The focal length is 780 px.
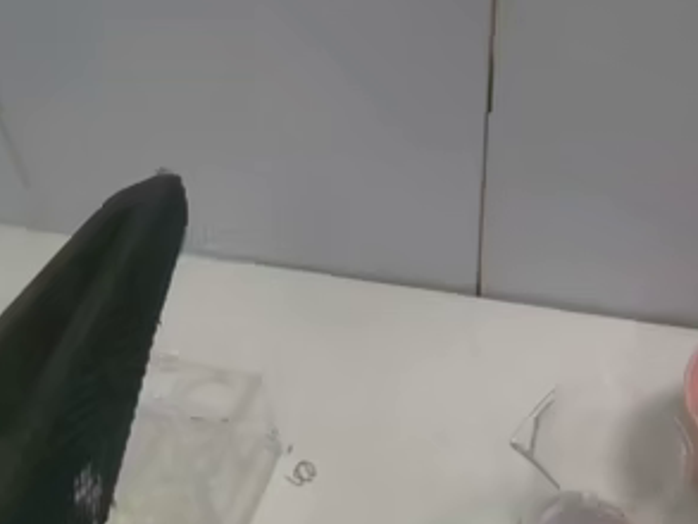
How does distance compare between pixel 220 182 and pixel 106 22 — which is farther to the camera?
pixel 220 182

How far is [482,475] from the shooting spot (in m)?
0.487

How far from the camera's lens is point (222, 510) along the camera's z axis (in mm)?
471

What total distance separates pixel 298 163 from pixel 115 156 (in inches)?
6.35

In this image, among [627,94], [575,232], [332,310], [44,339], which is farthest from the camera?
[332,310]

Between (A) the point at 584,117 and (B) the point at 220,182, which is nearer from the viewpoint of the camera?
(A) the point at 584,117

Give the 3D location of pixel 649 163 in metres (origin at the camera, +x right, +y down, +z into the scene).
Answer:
(0.202, -0.066, 0.506)

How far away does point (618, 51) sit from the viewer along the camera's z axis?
467 millimetres

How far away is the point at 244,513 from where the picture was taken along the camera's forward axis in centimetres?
47.4

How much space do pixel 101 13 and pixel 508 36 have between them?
293mm

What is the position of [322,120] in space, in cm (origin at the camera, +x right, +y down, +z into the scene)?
(-1.8, -10.3, 56.4)

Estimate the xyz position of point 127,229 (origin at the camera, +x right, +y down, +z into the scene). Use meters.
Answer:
(-0.030, -0.004, 0.107)

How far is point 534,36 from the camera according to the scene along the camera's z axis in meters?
0.477

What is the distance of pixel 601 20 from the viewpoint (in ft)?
1.501

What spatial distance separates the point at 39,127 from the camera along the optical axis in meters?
0.649

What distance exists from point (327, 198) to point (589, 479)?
0.281 m

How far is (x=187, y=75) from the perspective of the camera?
1.885 ft

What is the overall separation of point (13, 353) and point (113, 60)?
54.2cm

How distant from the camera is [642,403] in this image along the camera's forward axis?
521 millimetres

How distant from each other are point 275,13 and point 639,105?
0.249 metres

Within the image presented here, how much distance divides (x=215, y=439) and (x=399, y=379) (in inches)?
5.60

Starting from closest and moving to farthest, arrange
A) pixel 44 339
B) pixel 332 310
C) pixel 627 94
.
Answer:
pixel 44 339
pixel 627 94
pixel 332 310

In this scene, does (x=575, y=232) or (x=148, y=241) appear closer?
(x=148, y=241)
